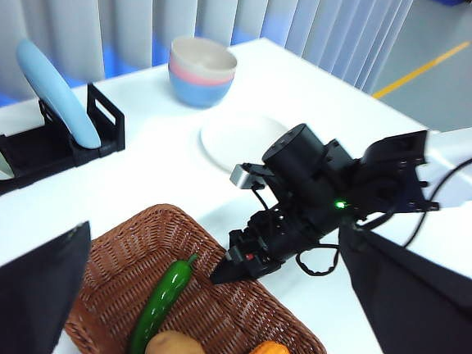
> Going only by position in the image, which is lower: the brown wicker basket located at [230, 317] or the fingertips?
The brown wicker basket located at [230, 317] is lower in the image.
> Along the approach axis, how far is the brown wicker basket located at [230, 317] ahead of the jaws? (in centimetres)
Estimated 26 cm.
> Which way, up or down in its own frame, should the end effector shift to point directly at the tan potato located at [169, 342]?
In the gripper's frame, the vertical direction toward the tan potato located at [169, 342] is down.
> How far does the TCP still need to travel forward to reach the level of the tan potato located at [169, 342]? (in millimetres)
That'd be 179 mm.
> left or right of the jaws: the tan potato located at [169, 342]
Confirmed: left.
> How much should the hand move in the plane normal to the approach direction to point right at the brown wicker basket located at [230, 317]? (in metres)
Go 0.02 m to the right and 0.29 m down.
